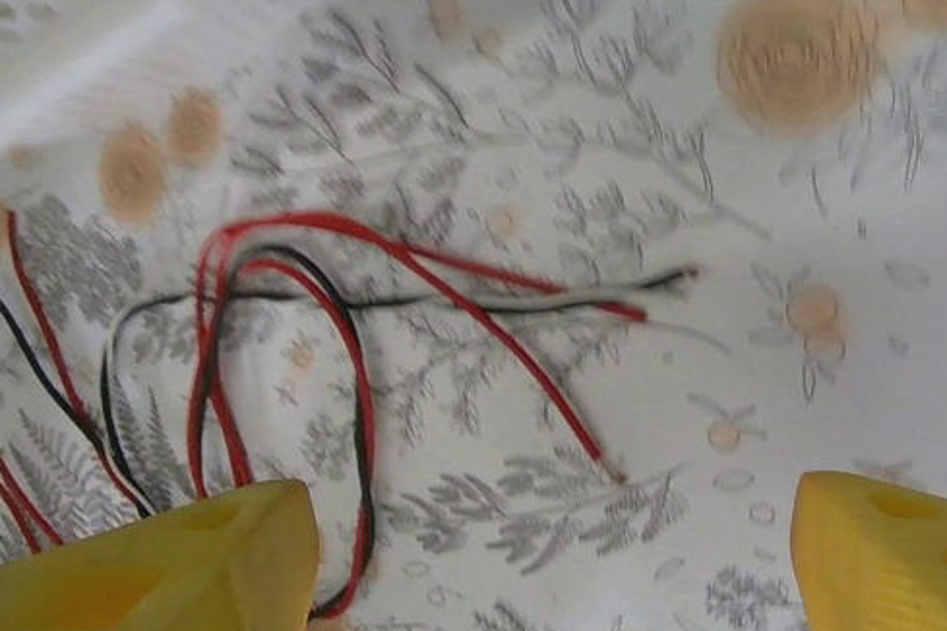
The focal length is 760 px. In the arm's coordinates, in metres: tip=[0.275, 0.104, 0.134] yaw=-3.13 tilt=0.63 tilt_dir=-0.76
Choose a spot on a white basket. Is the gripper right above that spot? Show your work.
White basket: at (64, 18)
Spot straight below the gripper: (760, 349)
Gap right in the image ≈ -0.112 m
Gap up in the image ≈ 0.078 m
Image right, in the arm's axes = (cos(yaw), sin(yaw)) = (cos(-3.13), sin(-3.13)) = (-1.000, -0.012)
Image up, in the arm's axes = (-sin(yaw), cos(yaw)) = (0.012, -1.000)
Move = gap right · image right + gap up · image up = -0.112 · (-1.000, -0.012) + 0.078 · (0.012, -1.000) = (0.113, -0.077) m
Goal = tip + move = (0.275, 0.104) + (0.113, -0.077) = (0.388, 0.027) m
Length of the move = √(0.113² + (-0.077)²) = 0.137 m
Lined up (within 0.02 m)? 0.137 ≥ 0.02, so no
